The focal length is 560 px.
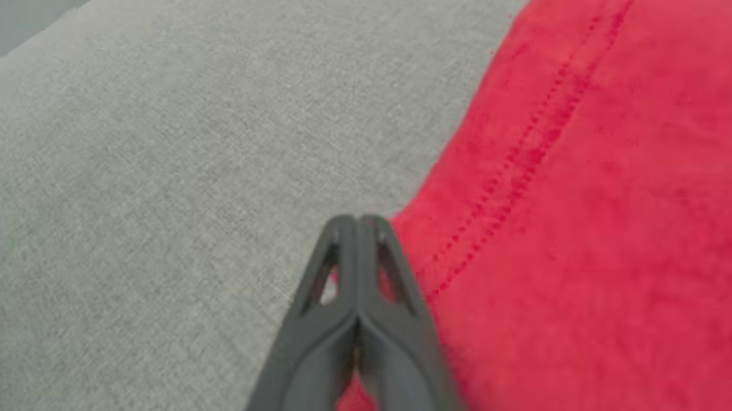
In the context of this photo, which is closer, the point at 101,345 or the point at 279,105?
the point at 101,345

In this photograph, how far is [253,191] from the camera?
0.195 metres

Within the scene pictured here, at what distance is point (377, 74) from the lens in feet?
0.744

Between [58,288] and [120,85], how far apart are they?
12.9 cm

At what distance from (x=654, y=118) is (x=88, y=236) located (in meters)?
0.191

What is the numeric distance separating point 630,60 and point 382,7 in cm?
16.5

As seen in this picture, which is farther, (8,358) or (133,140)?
(133,140)

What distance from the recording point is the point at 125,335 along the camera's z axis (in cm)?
17.1

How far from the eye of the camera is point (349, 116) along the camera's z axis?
0.211 meters

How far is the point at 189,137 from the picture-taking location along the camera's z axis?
23.2cm

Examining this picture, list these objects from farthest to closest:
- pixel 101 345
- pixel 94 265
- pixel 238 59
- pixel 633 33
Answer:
pixel 238 59 → pixel 94 265 → pixel 101 345 → pixel 633 33

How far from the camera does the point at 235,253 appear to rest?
0.584ft

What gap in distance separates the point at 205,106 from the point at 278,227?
9.3 cm

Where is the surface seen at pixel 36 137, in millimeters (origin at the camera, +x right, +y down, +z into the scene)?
(-162, -34, 273)

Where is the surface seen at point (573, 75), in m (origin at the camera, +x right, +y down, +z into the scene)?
(0.048, -0.030, 0.129)

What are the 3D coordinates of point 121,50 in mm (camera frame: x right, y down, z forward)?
(-141, -90, 319)

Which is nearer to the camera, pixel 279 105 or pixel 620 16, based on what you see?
pixel 620 16

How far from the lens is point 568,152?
122 mm

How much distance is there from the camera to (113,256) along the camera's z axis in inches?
7.75

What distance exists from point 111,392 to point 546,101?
0.142m

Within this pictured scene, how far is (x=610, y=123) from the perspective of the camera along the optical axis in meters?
0.122

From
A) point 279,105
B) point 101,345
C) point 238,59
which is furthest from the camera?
point 238,59

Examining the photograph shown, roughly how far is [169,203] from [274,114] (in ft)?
0.178
